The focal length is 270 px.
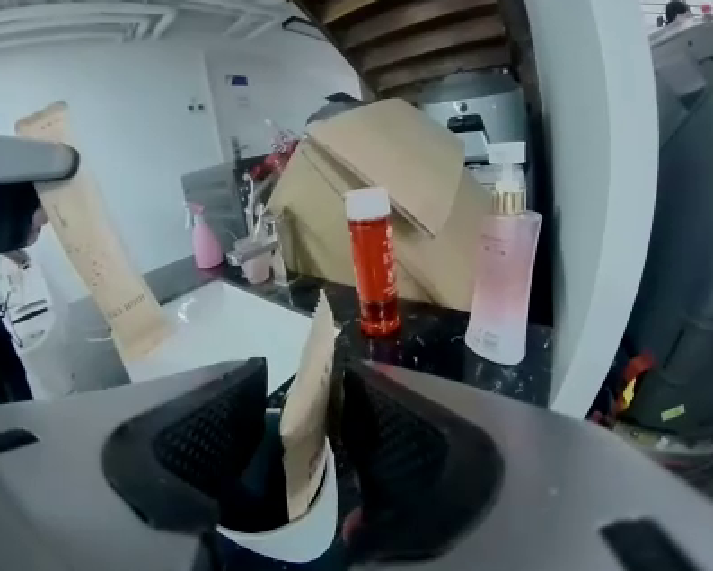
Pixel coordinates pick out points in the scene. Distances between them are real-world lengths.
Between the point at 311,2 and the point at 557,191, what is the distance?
77.09 inches

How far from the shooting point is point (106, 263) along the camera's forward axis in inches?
6.01

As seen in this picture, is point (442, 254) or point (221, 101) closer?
point (442, 254)

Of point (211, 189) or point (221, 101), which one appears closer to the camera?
point (211, 189)

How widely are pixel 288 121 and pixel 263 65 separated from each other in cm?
75.2

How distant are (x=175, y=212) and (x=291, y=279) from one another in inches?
88.38

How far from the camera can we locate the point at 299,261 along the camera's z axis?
62.6 centimetres

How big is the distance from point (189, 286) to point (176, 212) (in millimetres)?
2037

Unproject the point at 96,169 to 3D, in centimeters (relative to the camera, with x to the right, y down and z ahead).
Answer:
(-210.9, -83.7, 144.9)

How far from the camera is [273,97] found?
2.57 m

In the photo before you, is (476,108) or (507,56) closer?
(476,108)

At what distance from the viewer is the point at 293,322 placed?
49.1 centimetres

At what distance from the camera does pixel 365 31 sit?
147.1 centimetres

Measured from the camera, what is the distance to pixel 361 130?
0.44 metres

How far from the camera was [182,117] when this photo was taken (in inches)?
73.56

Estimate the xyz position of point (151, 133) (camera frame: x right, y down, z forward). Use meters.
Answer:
(-1.800, -1.274, 1.707)

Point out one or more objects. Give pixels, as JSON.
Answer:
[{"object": "paper-wrapped toothbrush", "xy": [311, 419]}, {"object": "white-rimmed cup", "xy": [272, 534]}]

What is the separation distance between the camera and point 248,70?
7.236 ft
